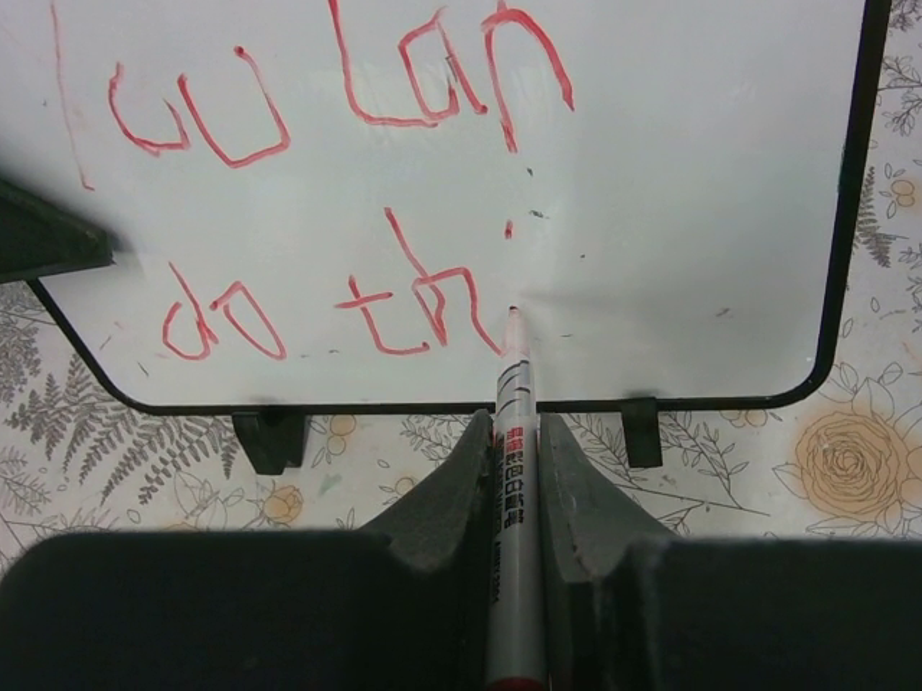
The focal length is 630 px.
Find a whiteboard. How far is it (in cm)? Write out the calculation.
Position in the image: (363, 169)
Edge pixels: (56, 203), (837, 203)
Size in the image = 837 - 56 = 781 px
True size ~ 25.7 cm
Distance from the camera = focal length * true size / size in the image = 630 * 25.7 / 781 = 20.7 cm
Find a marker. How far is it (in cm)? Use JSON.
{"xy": [512, 467], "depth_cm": 12.1}
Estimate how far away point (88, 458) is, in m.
0.304
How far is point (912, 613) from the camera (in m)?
0.032
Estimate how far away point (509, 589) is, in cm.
9.2
